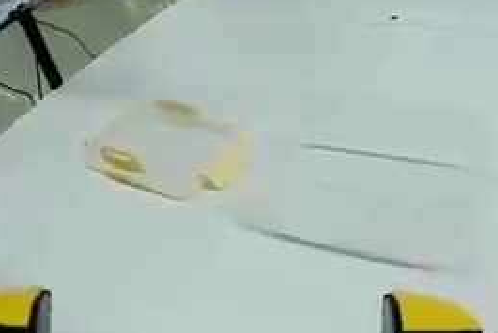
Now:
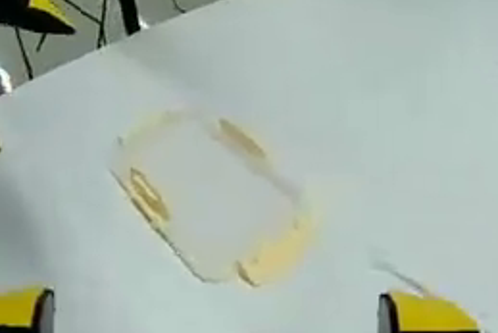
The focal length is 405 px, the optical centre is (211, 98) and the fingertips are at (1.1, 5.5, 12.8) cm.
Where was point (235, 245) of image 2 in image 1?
[196, 171]
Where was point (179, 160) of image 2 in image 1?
[137, 135]
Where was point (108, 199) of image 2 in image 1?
[89, 181]
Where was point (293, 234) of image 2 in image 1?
[236, 150]
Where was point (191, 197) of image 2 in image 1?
[153, 153]
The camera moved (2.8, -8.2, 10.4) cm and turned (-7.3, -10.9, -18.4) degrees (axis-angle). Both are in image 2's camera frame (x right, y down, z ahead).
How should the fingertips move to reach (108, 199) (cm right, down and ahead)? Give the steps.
Same point in image 1: (89, 181)
Lens distortion: small
Corrected for the turn = (89, 181) rotated by (7.3, 10.9, 18.4) degrees = (159, 98)
Shift in y = 98 − 199 = -101 px
Pixels from centre = 98 − 98 = 0 px
Depth = (focal length × move down − pixels from centre × move ahead) / shift = (405 × (-8.2) − 0 × 10.4) / (-101) = (-3321 − 0) / (-101) = -3321 / (-101) = 32.9 cm
Right of the camera ≈ -8.7 cm
Down from the camera ≈ 8.6 cm
From the fingertips = (right, down, depth) − fingertips = (-8.7, 8.6, 32.9) − (1.1, 5.5, 12.8) = (-9.8, 3.1, 20.1) cm
Would the fingertips close on that exact spot? no
